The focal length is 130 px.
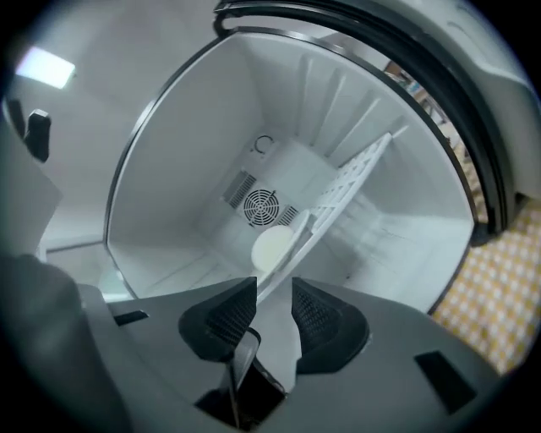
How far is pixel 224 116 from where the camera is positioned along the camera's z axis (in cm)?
18.3

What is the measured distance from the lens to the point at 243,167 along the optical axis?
295 mm

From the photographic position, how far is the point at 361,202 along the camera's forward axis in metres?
0.262

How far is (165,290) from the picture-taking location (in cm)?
15.5

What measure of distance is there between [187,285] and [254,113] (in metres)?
0.361

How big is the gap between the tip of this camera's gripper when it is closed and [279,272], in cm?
3.1

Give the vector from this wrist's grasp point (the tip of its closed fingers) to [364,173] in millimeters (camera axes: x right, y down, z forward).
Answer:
(101, -96, 1)

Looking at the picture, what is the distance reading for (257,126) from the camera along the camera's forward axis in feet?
0.876

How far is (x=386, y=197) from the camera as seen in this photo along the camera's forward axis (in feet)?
0.641

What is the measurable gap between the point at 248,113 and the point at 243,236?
274 mm

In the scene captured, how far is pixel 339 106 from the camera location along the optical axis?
4.60 inches

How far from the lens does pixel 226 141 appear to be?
0.233 meters

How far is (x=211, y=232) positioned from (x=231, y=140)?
0.226 metres

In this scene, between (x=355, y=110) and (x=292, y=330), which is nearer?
(x=355, y=110)

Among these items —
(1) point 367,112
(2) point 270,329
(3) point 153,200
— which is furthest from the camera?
(2) point 270,329

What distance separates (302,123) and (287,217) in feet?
0.636

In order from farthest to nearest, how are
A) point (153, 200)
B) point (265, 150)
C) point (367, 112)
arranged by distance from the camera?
point (265, 150), point (153, 200), point (367, 112)

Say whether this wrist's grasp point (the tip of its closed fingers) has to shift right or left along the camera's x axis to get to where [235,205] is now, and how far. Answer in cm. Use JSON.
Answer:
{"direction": "left", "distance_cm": 7.7}

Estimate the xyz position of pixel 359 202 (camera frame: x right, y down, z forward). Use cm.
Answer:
(20.9, -3.3, 26.3)

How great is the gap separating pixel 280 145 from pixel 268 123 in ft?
0.201

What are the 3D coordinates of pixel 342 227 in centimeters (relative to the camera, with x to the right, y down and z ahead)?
(16.9, 2.5, 27.4)

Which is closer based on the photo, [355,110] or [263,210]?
[355,110]

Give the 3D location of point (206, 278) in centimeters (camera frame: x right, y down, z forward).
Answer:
(-13.1, 12.9, 23.7)

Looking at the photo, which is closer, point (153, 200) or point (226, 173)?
point (153, 200)

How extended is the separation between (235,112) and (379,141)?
0.761 ft

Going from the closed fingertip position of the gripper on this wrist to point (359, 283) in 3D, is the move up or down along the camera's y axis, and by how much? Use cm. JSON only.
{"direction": "down", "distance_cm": 7.9}

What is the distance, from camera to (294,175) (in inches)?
10.95
